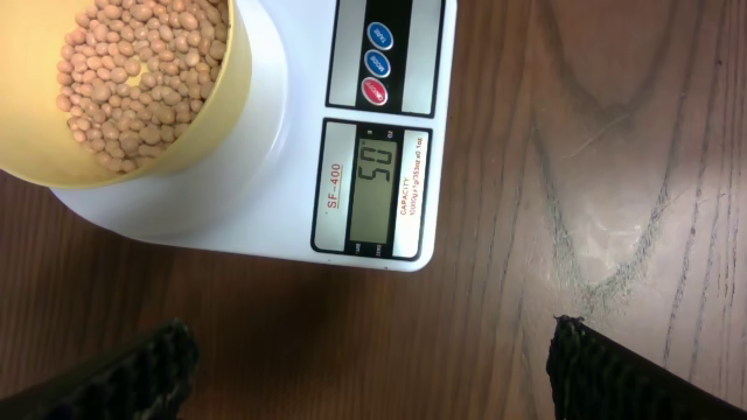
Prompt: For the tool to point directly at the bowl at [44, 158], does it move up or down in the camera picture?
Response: Up

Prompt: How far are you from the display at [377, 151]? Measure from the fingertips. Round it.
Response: 12 cm

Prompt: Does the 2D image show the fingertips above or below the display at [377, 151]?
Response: Below

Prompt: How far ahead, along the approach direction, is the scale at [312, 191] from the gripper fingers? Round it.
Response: 11 cm

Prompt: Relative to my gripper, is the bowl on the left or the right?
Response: Left

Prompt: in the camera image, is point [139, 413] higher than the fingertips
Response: No

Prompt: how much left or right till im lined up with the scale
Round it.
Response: Left: 3 cm

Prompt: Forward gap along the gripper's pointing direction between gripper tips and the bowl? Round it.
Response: 8 cm

